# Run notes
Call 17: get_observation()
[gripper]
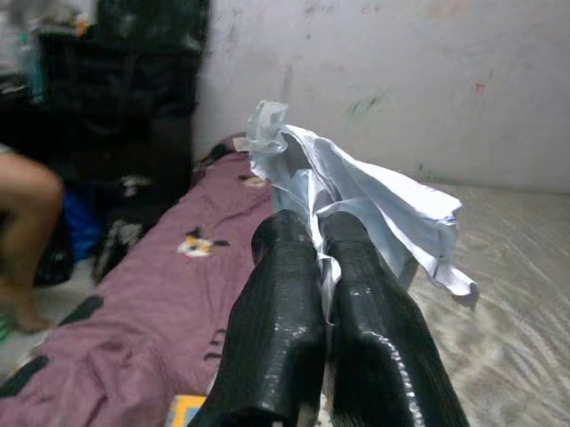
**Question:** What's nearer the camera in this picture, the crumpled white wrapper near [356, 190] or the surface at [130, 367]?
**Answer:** The crumpled white wrapper near [356, 190].

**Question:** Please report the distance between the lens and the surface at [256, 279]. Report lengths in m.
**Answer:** 0.067 m.

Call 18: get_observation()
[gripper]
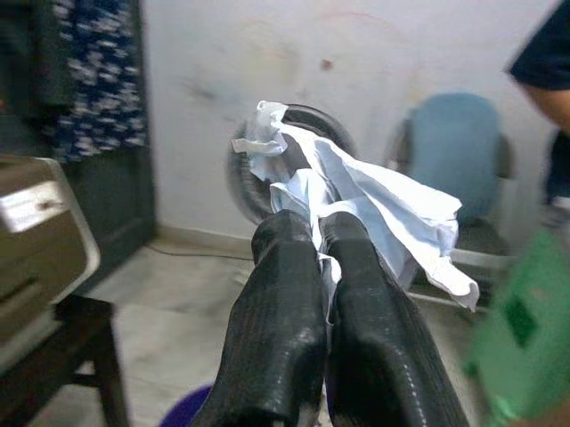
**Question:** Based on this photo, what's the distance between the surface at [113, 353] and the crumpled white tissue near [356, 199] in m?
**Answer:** 0.781 m.

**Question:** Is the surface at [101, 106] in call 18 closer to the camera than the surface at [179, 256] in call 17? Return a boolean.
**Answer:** False

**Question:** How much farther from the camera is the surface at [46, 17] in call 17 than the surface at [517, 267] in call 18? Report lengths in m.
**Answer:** 0.371 m.

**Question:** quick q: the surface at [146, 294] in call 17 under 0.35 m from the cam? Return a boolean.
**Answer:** False

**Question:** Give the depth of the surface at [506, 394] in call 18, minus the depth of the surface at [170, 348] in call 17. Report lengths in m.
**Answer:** 0.311 m.

